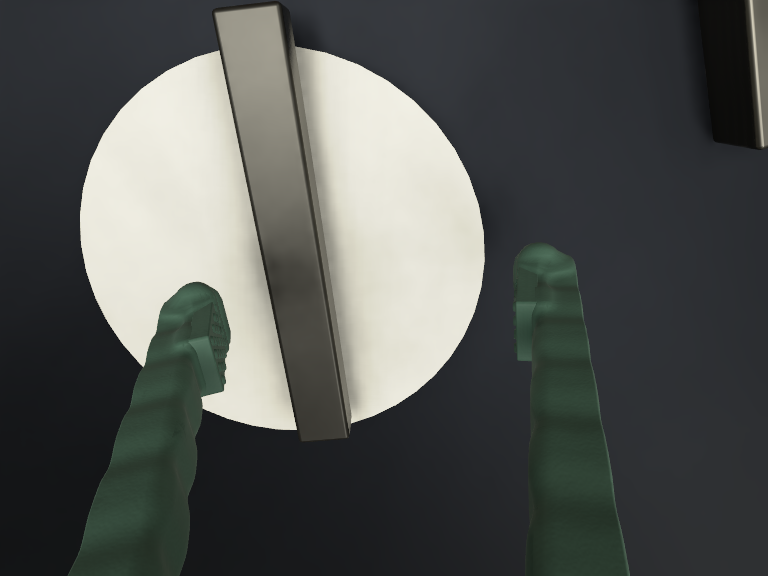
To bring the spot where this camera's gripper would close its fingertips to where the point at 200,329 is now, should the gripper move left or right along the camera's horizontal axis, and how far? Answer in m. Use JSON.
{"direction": "left", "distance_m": 0.046}

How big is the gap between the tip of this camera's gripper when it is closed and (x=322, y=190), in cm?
5.9

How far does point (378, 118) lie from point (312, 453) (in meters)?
0.18

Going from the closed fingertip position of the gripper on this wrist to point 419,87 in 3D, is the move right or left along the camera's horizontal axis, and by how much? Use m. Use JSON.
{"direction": "right", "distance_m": 0.020}

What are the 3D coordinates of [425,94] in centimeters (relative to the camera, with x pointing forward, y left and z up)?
(20.9, -1.7, 8.0)

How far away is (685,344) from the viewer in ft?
0.83

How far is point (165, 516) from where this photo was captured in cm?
8.2

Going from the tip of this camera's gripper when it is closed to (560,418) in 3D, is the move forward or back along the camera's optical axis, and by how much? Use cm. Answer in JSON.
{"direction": "back", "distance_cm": 8.4}

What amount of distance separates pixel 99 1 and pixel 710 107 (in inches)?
9.80

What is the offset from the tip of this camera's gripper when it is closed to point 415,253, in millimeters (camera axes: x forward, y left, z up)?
(45, -19, 17)

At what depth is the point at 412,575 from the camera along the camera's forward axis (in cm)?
31.3

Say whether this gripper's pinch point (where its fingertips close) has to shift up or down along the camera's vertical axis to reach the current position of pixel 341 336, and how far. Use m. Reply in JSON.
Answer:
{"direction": "down", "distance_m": 0.020}

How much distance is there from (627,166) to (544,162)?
36 mm

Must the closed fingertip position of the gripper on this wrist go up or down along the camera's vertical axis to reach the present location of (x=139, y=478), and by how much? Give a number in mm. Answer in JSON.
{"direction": "down", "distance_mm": 31}

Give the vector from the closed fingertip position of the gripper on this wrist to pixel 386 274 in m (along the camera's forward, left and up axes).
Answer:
(0.049, -0.006, 0.008)

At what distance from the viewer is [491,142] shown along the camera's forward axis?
0.22m

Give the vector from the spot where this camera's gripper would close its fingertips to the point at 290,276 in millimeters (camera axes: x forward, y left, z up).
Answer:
(30, 32, 7)

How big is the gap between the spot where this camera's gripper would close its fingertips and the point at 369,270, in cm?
4.9

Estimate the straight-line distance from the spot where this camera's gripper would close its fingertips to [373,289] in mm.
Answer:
51

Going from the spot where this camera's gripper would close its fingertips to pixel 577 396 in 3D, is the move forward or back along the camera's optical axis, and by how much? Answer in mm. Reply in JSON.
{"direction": "back", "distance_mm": 79}
